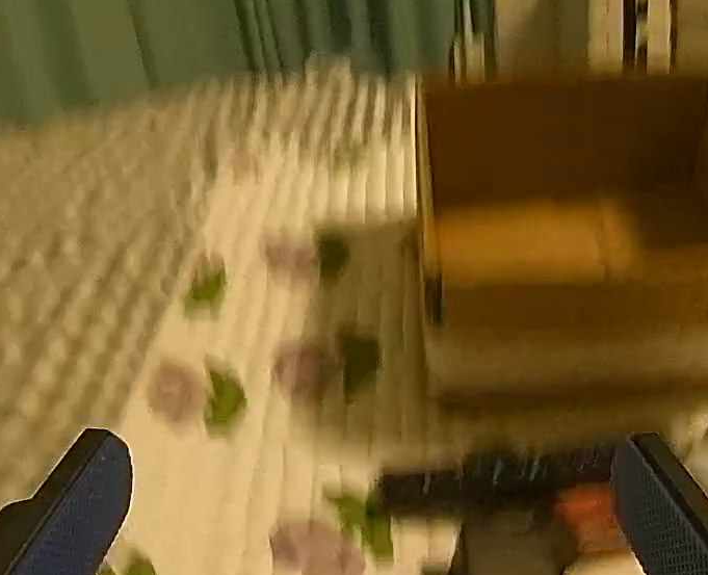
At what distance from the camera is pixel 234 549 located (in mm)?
267

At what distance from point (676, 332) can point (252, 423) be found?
0.741 ft

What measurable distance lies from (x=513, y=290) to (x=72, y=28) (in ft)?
4.316

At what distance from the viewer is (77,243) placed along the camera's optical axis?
0.436m

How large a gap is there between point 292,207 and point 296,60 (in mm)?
2004

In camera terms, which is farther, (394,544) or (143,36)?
(143,36)

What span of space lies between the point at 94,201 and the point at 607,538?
429 millimetres

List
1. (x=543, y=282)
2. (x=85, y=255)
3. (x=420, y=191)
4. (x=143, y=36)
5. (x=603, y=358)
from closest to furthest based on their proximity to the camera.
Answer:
(x=543, y=282) → (x=603, y=358) → (x=420, y=191) → (x=85, y=255) → (x=143, y=36)

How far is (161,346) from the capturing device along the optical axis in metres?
0.352

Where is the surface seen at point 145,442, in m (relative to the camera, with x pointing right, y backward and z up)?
(-0.100, -0.290, -0.075)

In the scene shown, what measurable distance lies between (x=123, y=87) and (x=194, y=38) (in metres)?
0.492

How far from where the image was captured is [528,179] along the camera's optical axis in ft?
1.488

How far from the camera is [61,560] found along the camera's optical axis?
8.3cm

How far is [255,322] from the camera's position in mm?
398

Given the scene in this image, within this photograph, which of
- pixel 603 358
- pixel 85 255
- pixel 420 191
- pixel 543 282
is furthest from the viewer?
pixel 85 255

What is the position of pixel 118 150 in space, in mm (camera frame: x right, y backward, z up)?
(-216, -547, 123)

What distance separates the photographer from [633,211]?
17.60 inches

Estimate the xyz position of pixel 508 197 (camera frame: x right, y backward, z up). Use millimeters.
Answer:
(116, -466, 67)

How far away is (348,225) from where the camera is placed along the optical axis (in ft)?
1.563

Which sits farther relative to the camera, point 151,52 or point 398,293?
point 151,52

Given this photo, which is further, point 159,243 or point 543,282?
point 159,243

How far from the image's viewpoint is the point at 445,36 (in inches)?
86.70

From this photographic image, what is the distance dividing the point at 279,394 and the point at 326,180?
220mm
